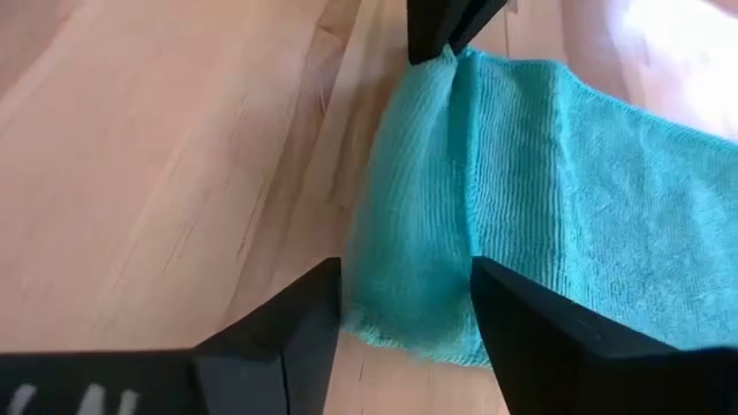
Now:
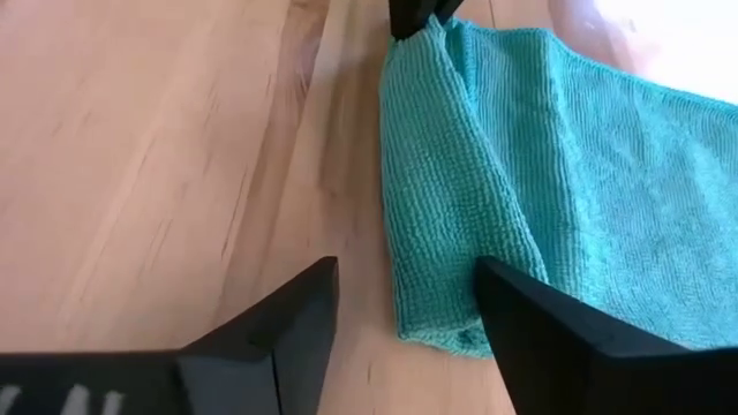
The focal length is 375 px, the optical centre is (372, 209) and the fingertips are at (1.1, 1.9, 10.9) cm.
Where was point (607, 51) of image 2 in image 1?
[620, 83]
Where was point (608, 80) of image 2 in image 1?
[616, 113]
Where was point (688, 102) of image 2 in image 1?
[695, 139]
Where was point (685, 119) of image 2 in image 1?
[690, 156]
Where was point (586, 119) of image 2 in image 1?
[589, 150]
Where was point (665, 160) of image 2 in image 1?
[665, 196]
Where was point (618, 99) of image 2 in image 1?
[624, 133]
